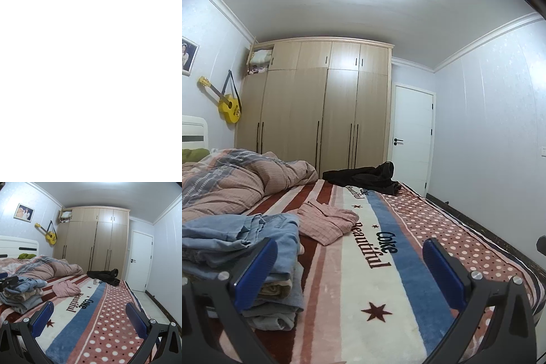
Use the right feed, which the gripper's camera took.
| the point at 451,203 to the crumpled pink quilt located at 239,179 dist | 257 centimetres |
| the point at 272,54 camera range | 168 centimetres |
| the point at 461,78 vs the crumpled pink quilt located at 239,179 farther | The point at 461,78 |
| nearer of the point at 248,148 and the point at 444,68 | The point at 248,148 |
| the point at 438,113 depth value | 267 centimetres |
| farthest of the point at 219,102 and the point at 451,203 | The point at 451,203 |
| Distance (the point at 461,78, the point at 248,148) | 323 centimetres |
